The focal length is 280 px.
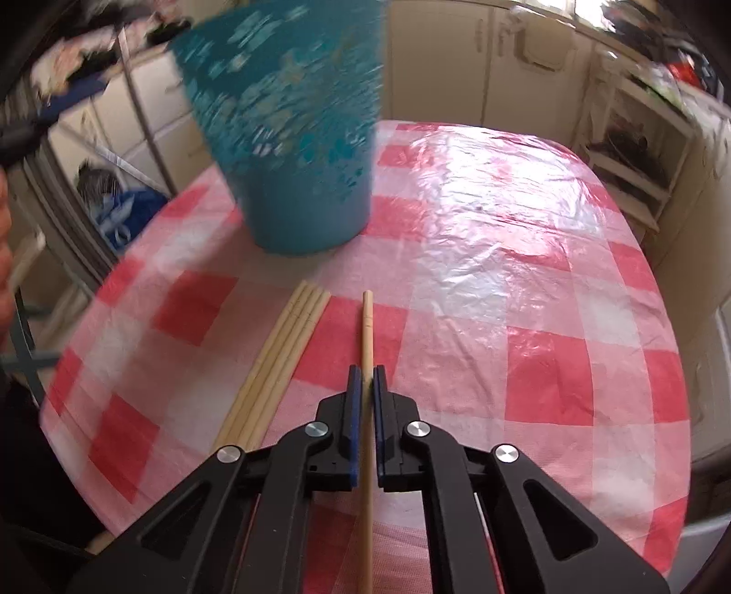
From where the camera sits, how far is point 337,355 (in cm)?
16.3

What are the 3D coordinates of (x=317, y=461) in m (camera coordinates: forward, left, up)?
(0.069, 0.014, -0.043)

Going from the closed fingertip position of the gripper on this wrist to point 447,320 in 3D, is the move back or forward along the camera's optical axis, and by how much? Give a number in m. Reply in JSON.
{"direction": "forward", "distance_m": 0.042}

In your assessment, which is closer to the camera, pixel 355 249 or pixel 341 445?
pixel 341 445

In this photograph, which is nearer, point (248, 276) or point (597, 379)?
point (597, 379)

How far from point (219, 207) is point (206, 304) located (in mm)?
135

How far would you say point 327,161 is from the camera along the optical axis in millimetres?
155

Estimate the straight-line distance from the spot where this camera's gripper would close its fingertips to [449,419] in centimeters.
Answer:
4.9

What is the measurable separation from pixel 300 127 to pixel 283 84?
0.094ft

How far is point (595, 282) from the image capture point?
180mm

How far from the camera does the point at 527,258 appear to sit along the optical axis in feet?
0.652

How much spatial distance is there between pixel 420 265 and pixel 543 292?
96 mm

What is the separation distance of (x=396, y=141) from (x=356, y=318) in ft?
0.910

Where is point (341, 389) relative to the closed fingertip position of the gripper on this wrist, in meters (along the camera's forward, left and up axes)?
(0.021, 0.015, -0.009)

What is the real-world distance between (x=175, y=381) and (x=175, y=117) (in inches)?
48.46

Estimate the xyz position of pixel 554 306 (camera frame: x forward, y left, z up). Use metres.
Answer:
(0.171, -0.136, 0.000)

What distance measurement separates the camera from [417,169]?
281 millimetres

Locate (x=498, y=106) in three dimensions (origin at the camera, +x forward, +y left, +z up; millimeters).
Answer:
(791, -504, 769)

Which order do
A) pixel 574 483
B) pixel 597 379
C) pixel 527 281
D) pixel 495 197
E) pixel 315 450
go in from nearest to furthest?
1. pixel 315 450
2. pixel 574 483
3. pixel 597 379
4. pixel 527 281
5. pixel 495 197

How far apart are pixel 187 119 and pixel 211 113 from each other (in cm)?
120.6

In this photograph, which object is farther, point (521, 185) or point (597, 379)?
point (521, 185)

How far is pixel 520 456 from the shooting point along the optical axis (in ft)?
0.198

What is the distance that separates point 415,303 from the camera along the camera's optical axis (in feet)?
0.595

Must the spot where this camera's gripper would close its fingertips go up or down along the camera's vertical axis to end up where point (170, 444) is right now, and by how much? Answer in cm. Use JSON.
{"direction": "down", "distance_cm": 5.0}

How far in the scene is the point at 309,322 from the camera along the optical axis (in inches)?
6.94

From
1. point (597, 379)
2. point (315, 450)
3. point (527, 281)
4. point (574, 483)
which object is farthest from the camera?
point (527, 281)

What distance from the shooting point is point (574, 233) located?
0.215 m
